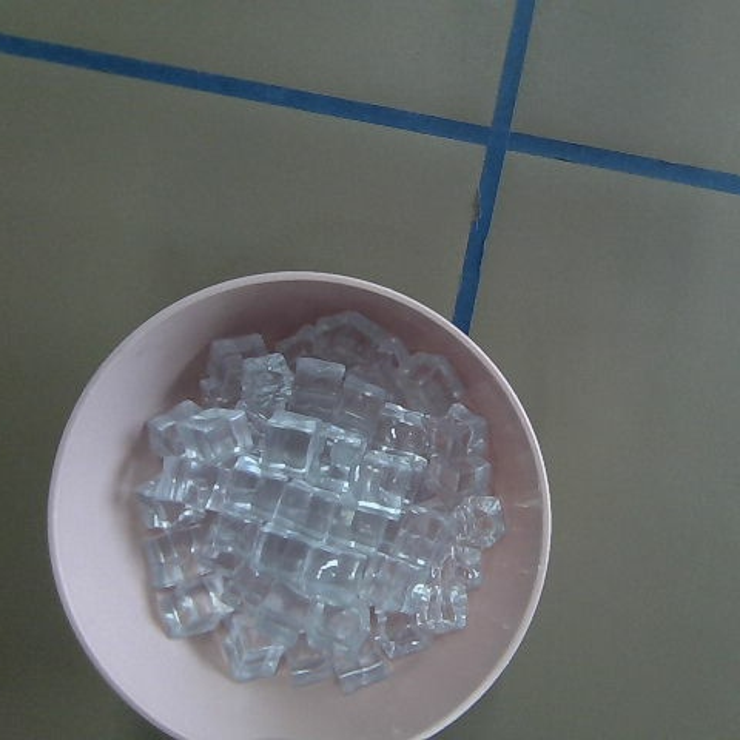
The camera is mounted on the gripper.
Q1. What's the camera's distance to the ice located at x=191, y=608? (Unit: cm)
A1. 33.3

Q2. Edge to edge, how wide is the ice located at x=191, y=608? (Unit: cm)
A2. 2.7

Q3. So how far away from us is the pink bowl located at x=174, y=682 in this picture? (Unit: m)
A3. 0.312

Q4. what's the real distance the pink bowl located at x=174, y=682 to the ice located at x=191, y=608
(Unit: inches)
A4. 1.3

